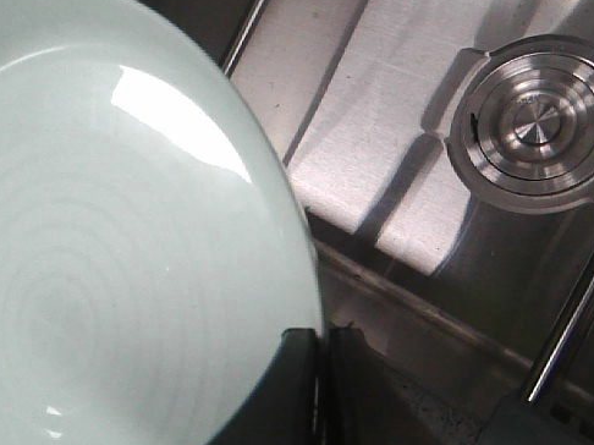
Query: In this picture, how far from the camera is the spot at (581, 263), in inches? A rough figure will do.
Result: 16
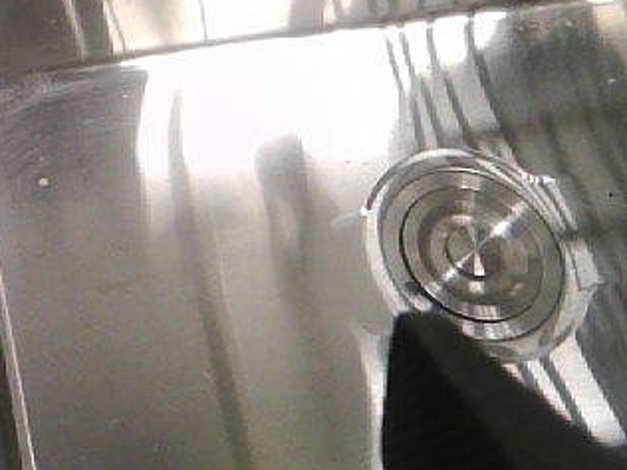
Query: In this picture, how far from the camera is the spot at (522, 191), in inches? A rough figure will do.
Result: 25
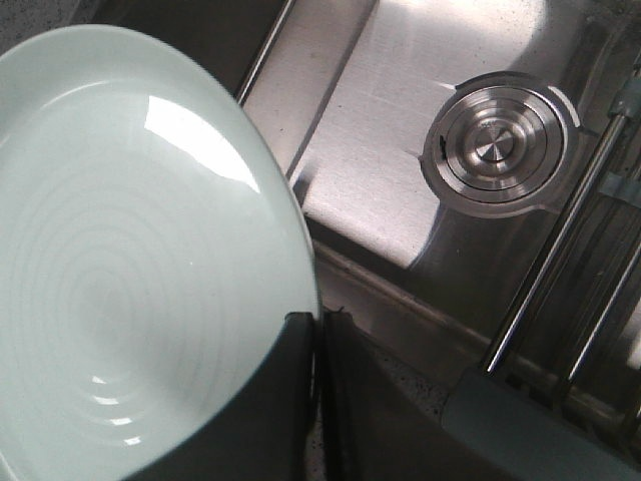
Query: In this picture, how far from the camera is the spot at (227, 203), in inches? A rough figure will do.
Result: 6
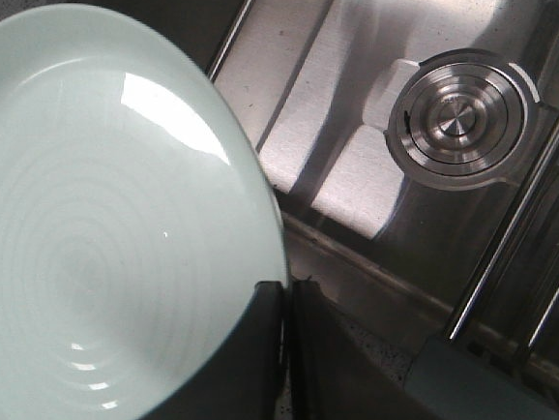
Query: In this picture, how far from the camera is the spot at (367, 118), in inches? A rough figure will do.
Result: 19
